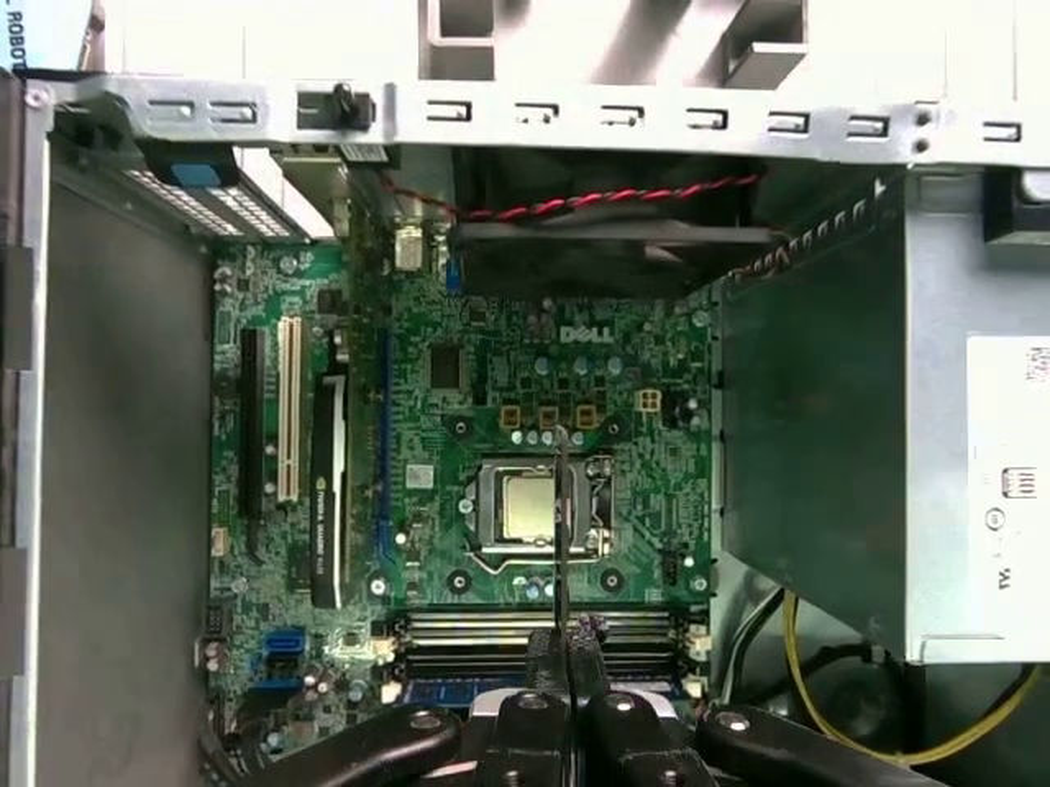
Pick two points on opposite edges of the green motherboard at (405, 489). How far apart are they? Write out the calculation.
True size ~ 24.2 cm
Opposite edges: (212, 487), (708, 493)
Size in the image = sqrt((708 - 212)**2 + (493 - 487)**2) = 496 px
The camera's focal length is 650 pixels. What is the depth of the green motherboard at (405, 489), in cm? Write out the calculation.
Depth = focal length * true size / size in the image = 650 * 24.2 / 496 = 31.7 cm
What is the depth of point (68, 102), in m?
0.166
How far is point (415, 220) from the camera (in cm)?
28.6
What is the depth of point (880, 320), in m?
0.198
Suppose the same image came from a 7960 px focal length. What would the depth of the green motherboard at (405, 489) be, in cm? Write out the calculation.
Depth = focal length * true size / size in the image = 7960 * 24.2 / 496 = 388.4 cm
